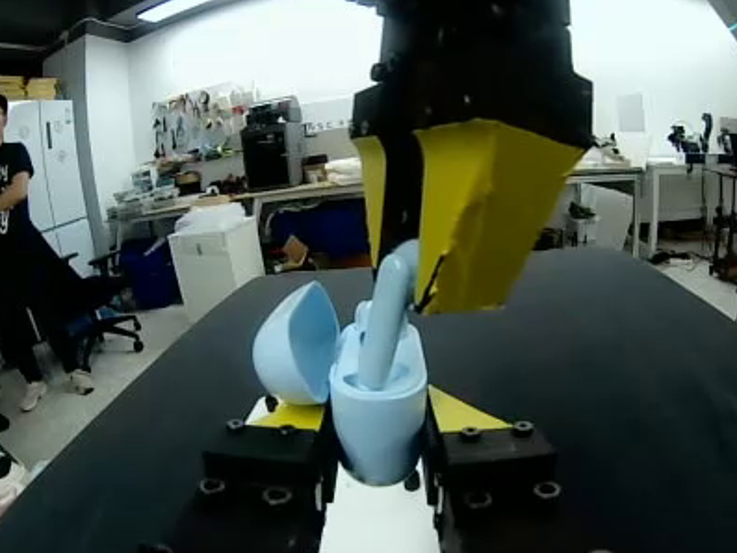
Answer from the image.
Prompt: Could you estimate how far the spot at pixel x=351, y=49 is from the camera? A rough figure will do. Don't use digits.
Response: Two hundred seventy-seven centimetres.

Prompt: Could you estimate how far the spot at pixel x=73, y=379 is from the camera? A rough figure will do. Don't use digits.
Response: One hundred sixty-eight centimetres.

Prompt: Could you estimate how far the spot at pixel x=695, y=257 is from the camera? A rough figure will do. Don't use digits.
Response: Two hundred twenty-four centimetres.

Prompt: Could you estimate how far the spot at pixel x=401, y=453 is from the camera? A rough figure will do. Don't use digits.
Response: Ten centimetres.

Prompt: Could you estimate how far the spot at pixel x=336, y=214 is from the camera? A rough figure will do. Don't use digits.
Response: Two hundred seventy-six centimetres.

